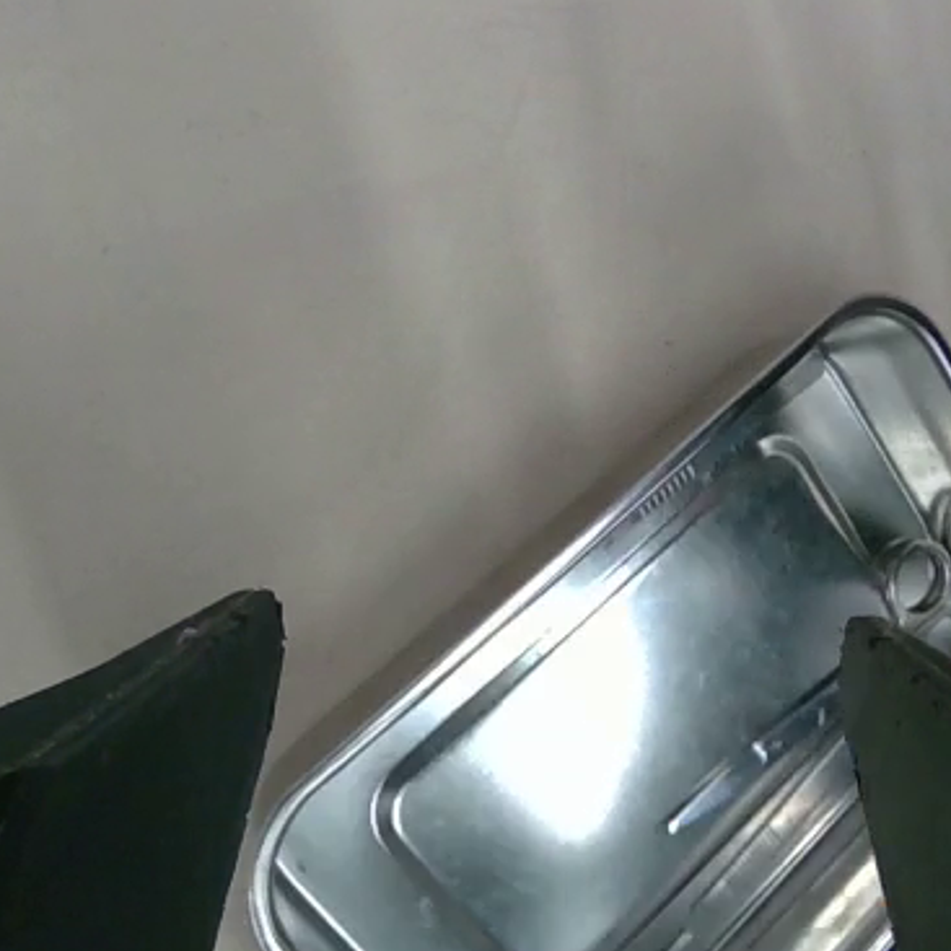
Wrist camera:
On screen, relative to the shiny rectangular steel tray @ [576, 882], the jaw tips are higher.
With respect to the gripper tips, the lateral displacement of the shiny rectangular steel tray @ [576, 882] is 0.005 meters right.
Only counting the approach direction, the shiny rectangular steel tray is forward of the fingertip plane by 0.025 meters.
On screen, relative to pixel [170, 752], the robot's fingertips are higher.
